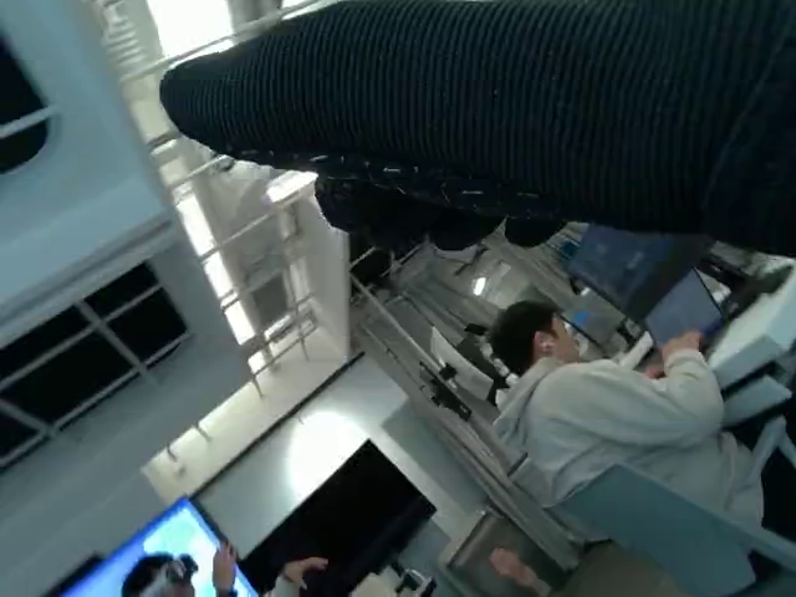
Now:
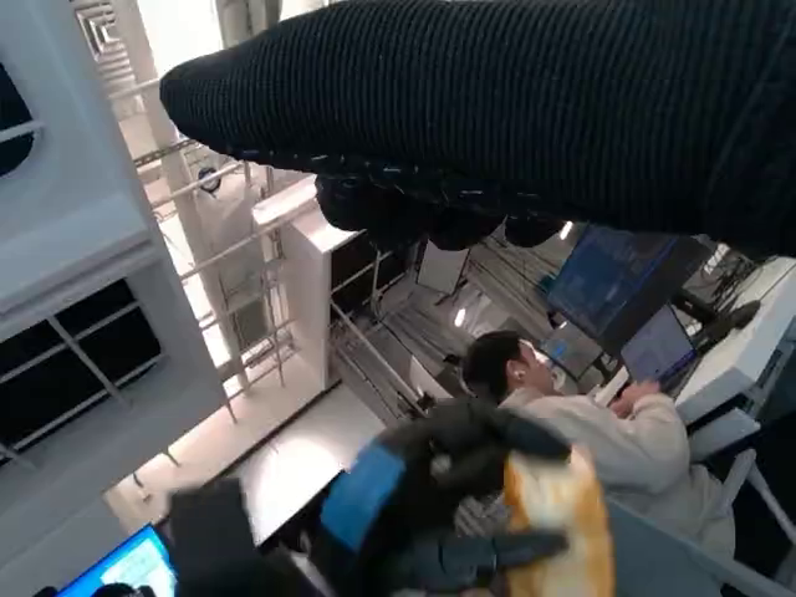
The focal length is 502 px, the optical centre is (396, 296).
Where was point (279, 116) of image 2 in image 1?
on the gripper
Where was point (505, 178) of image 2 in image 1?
on the gripper
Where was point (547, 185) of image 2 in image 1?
on the gripper
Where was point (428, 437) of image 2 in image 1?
moved
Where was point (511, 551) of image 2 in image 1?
moved
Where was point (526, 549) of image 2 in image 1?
moved
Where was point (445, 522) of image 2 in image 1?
moved
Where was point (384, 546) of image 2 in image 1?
moved
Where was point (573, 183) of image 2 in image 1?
on the gripper
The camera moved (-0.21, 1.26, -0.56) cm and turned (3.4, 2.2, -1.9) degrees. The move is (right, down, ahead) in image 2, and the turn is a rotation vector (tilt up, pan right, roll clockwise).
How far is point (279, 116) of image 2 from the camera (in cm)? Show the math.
Match in image 1: it moves with the camera, so can't triangulate
Depth by eye: about 7.8 cm
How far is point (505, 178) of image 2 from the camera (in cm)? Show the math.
Match in image 1: it moves with the camera, so can't triangulate
Depth by eye: about 7.1 cm
